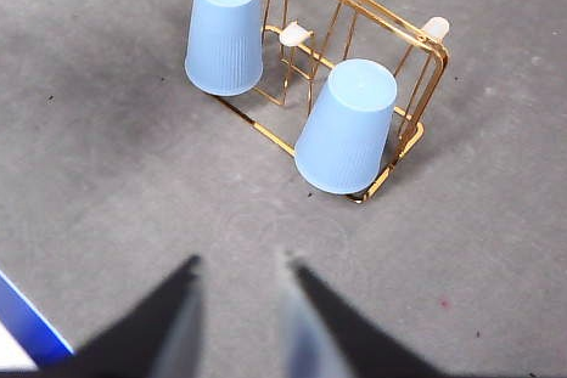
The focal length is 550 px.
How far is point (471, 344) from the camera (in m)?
0.483
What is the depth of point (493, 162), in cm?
58.2
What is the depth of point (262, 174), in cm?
56.0
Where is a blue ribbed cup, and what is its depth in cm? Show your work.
Pixel: (224, 34)
Edge pixels: (190, 30), (259, 30)
Apparent size = 259 - 190 = 69 px
Real size ~ 6.5 cm
Depth = focal length * real size / apparent size = 550 * 6.5 / 69 = 51.8 cm
